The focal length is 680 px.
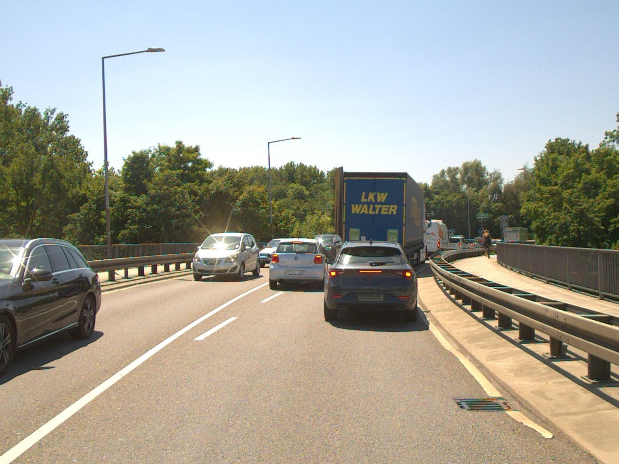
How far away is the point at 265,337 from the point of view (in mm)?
10504

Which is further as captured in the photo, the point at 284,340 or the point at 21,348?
the point at 284,340

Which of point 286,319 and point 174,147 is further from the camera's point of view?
point 174,147

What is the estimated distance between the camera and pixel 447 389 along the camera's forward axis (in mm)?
7012

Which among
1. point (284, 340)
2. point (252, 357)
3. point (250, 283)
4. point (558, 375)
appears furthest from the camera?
point (250, 283)

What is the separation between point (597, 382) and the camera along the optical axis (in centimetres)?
661

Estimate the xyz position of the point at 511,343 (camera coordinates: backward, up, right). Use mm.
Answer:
(-9165, -1441, 2724)

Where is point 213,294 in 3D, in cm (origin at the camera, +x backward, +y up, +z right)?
(-1821, -160, -259)

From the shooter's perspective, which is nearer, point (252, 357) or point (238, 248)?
point (252, 357)

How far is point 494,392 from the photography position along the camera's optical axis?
6.82 metres

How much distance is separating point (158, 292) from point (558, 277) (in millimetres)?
10731

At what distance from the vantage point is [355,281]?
38.3 ft

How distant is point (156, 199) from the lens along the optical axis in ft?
164

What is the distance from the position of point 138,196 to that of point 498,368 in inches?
1917

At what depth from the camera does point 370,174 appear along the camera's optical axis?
2745cm

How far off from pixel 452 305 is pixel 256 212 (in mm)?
38992

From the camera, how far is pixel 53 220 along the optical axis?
60.8 m

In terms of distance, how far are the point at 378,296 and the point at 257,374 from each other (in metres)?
4.39

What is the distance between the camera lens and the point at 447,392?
274 inches

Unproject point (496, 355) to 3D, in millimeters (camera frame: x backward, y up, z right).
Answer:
(-8562, -1492, 2369)

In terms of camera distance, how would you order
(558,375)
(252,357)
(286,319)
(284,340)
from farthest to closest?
(286,319) > (284,340) > (252,357) > (558,375)

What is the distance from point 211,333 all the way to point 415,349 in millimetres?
3347

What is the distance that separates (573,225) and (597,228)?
8.38ft
